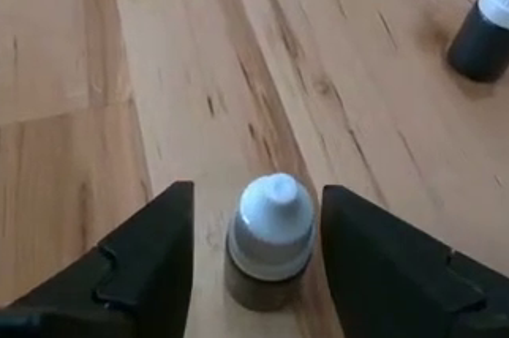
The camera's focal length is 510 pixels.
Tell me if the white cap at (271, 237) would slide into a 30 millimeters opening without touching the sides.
Yes.

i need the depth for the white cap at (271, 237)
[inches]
3.6 inches.

